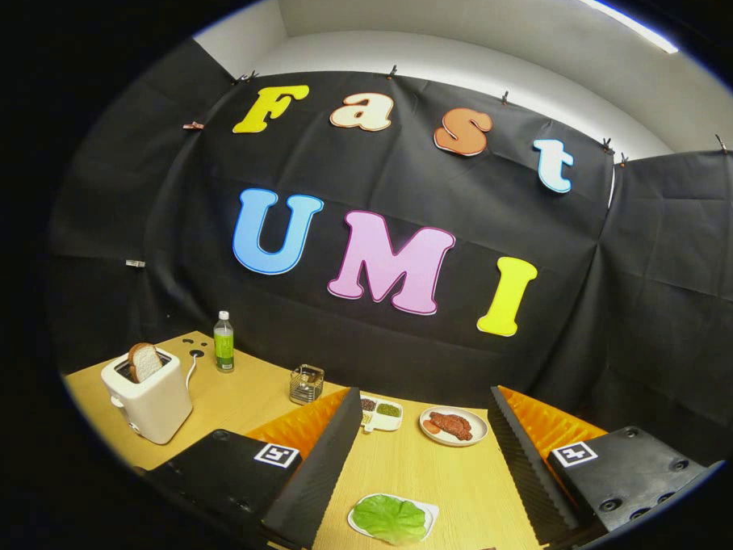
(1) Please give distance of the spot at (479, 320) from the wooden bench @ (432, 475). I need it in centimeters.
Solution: Best guess: 56.0cm.
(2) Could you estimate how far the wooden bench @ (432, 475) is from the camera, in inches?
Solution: The camera is 15.3in from the wooden bench @ (432, 475).
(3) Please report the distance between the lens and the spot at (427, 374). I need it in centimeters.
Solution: It's 80.4cm away.
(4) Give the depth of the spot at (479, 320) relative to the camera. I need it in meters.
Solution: 0.774m, roughly.
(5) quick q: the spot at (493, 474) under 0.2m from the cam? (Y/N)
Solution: N
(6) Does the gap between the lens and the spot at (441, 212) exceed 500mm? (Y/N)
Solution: Y
